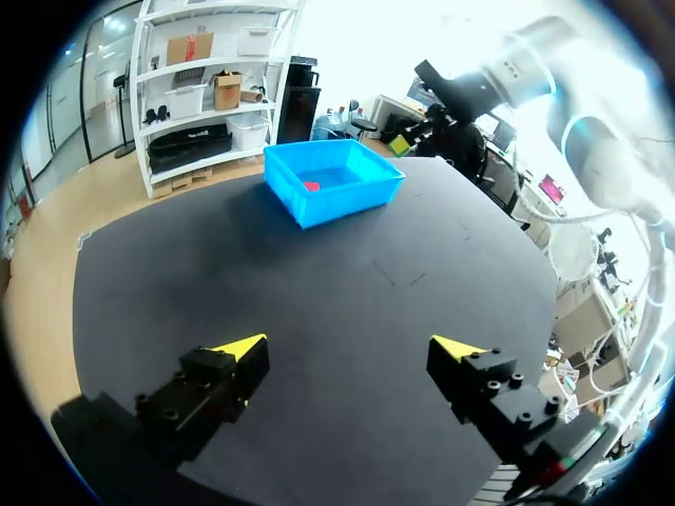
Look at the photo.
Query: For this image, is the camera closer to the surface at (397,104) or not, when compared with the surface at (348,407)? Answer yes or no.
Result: no
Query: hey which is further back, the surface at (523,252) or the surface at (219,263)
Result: the surface at (523,252)
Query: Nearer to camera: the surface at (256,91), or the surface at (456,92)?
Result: the surface at (456,92)
